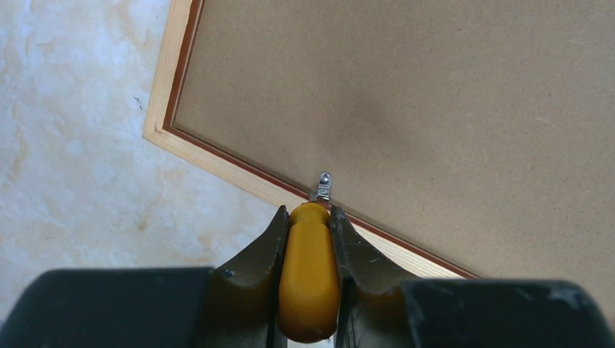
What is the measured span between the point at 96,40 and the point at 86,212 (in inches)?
5.70

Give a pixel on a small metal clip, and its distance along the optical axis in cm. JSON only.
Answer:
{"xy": [323, 187], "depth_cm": 20.4}

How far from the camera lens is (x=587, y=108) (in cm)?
15.8

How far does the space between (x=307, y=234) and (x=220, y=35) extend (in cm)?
14.9

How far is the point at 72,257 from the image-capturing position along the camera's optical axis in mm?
290

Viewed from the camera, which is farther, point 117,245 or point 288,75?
point 117,245

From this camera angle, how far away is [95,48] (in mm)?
228

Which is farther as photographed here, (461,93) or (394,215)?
(394,215)

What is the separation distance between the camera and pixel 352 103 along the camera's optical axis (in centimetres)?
18.5

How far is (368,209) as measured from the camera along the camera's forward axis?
20.4 cm

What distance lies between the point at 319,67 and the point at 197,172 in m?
0.119

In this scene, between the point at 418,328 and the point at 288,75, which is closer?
the point at 418,328

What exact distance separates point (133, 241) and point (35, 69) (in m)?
0.157

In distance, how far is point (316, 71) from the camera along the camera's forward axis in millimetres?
186

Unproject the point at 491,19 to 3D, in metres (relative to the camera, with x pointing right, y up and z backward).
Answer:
(0.091, 0.079, -0.158)

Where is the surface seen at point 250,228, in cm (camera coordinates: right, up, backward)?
(-4.7, -4.1, -23.5)

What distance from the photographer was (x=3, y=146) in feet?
0.903

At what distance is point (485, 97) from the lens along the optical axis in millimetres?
167
